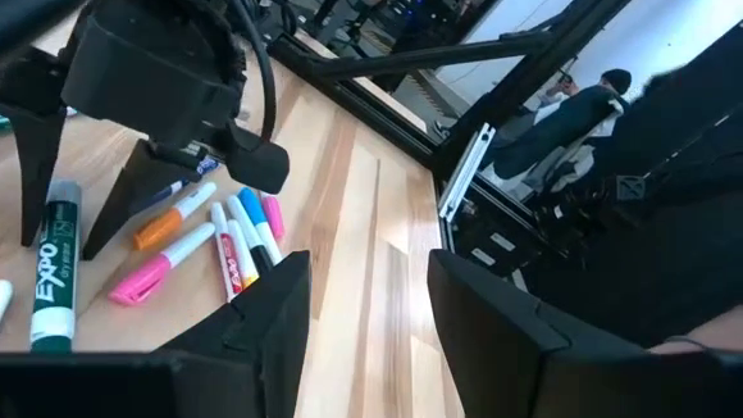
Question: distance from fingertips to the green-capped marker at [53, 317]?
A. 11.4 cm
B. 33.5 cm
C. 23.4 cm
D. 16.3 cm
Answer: D

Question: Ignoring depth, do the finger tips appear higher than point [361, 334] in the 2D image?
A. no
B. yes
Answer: B

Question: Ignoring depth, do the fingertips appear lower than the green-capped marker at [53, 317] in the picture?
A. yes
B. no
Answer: B

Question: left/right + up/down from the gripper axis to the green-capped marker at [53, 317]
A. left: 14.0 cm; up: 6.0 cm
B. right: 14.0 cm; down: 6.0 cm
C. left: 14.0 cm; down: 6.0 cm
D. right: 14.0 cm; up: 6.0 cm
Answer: C

